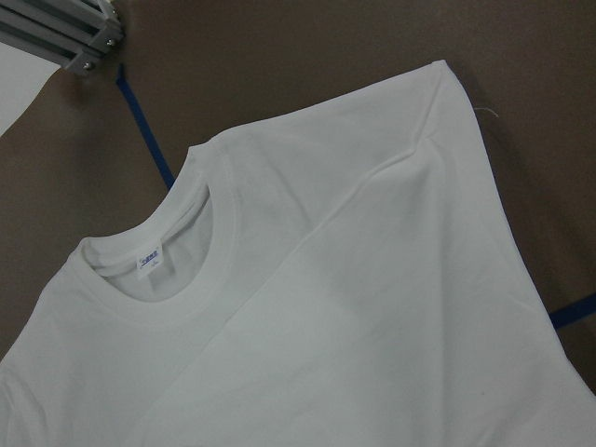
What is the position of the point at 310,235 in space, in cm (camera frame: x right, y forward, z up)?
(0.9, 32.2, -1.0)

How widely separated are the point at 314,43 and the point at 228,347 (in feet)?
0.814

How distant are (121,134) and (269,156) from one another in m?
0.159

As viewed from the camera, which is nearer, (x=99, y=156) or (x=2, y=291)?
(x=99, y=156)

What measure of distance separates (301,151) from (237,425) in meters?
0.222

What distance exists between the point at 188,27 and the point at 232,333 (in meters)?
0.264

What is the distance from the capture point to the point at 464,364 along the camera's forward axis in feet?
0.895

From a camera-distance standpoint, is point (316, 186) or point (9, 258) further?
point (9, 258)

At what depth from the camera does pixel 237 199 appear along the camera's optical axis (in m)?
0.347

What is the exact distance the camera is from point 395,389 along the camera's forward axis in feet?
0.956

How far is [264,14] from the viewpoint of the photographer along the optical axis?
34.5cm

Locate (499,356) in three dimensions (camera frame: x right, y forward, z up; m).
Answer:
(0.123, 0.264, -0.082)

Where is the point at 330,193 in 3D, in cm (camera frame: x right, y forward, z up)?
(2.3, 31.6, 2.1)

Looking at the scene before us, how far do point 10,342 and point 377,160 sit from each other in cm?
43.3

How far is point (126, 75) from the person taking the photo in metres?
0.400

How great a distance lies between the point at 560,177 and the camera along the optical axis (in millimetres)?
260

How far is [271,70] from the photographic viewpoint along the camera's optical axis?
1.119ft

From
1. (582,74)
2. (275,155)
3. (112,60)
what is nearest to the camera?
(582,74)

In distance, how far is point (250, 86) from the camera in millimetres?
348

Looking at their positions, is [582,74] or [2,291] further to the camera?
[2,291]

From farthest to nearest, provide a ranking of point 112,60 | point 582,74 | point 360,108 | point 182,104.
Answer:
1. point 112,60
2. point 182,104
3. point 360,108
4. point 582,74

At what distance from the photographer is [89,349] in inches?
16.17

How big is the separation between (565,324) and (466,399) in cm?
7.6
